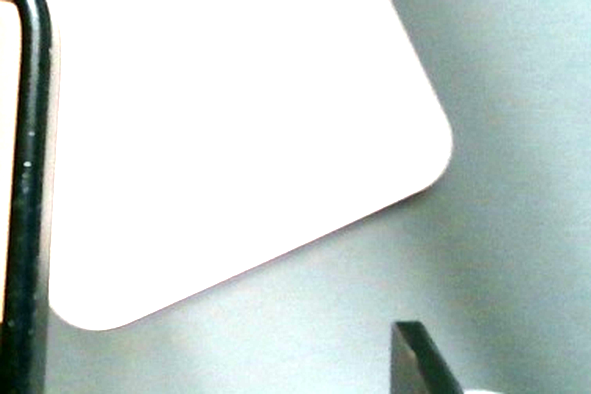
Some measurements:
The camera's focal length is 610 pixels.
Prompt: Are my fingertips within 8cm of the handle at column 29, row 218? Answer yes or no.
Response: yes

